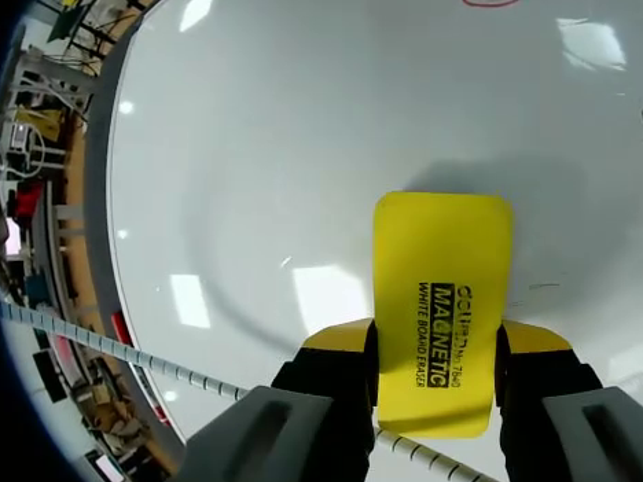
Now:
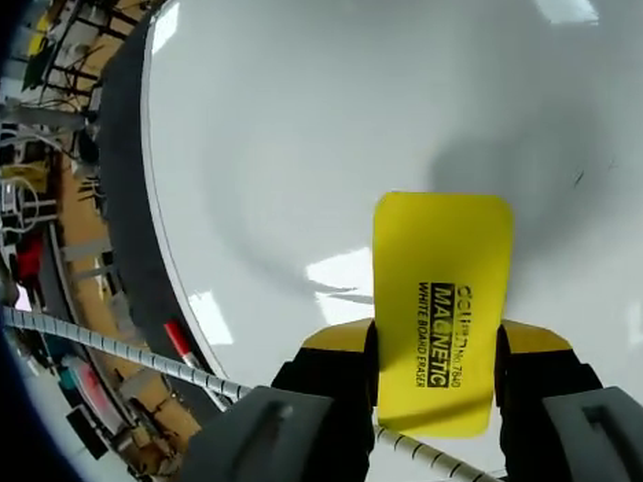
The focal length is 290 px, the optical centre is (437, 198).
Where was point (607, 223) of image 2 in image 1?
hidden
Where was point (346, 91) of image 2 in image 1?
[234, 156]
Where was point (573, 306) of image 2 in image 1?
hidden
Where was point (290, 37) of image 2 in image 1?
[207, 83]
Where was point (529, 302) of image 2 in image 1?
hidden
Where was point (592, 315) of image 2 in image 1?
[474, 444]
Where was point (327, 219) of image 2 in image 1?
[211, 280]
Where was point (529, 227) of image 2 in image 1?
hidden
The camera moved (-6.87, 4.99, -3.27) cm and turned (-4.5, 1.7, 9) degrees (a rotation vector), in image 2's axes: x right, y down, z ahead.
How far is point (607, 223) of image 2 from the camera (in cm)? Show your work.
In image 1: hidden, so can't triangulate
Estimated depth: about 16.7 cm
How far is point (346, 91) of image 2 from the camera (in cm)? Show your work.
In image 1: (234, 156)
Lens distortion: too large to triangulate
Estimated depth: about 16.4 cm
